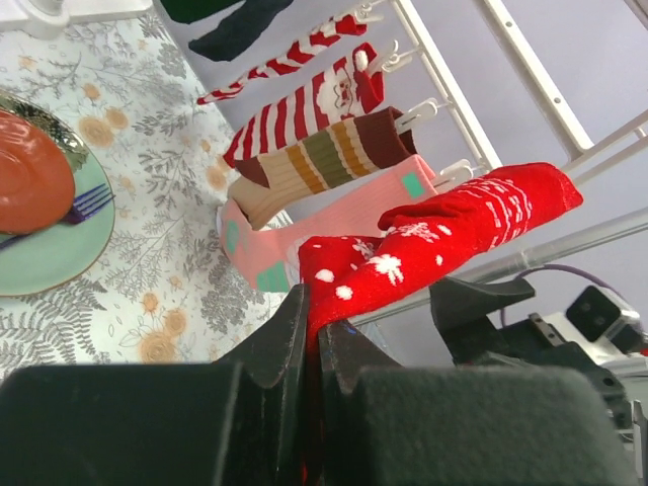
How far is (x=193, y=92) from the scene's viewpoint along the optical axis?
631 mm

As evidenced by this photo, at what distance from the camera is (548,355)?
0.34 meters

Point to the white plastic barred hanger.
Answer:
[540,76]

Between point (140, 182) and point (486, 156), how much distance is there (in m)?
0.40

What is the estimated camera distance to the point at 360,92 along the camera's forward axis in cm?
40.5

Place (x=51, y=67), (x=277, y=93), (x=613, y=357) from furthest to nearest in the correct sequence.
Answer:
(x=277, y=93) → (x=51, y=67) → (x=613, y=357)

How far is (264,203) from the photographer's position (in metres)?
0.49

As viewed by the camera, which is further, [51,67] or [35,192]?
[51,67]

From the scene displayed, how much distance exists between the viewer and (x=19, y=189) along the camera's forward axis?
1.159 ft

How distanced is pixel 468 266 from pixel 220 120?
454 mm

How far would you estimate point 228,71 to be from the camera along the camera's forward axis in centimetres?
67.8

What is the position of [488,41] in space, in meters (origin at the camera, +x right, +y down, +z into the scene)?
(0.237, -0.283, 0.540)

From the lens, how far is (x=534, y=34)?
0.52 meters

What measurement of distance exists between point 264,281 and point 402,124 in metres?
0.27

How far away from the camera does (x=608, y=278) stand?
661mm

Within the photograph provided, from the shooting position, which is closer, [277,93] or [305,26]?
[305,26]

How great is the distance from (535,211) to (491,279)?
27.7 centimetres

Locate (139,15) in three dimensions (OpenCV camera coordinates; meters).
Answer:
(-0.264, -0.344, 0.585)
